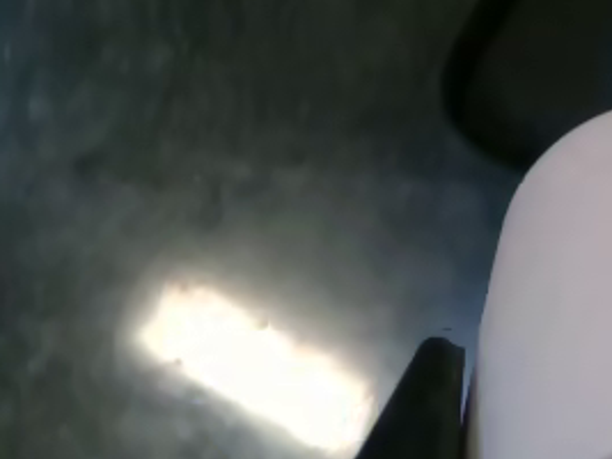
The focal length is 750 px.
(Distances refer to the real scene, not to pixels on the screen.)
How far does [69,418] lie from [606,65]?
0.221 m

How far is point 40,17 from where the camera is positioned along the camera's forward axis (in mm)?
272

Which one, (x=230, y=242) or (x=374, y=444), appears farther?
(x=230, y=242)

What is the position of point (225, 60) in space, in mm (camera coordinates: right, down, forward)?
(-27, -59, 263)

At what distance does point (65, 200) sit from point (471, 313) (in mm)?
145

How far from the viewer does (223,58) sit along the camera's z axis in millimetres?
263

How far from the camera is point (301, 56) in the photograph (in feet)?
0.851

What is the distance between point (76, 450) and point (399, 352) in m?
0.115

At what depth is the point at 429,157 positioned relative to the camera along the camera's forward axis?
255 millimetres

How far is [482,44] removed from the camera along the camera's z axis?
0.250m

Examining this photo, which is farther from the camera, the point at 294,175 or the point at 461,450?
the point at 294,175

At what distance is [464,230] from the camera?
0.254 m

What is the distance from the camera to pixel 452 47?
25.1 centimetres

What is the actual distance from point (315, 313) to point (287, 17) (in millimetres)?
103

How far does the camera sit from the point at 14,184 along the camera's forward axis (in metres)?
0.276

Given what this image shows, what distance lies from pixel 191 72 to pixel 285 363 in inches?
4.17

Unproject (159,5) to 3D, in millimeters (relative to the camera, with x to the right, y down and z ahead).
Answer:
(-50, -78, 266)

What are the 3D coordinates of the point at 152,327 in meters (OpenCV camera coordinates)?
(-0.051, 0.033, 0.272)

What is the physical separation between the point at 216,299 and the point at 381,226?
0.203 ft

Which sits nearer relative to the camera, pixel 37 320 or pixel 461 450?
pixel 461 450

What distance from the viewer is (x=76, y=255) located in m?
0.274
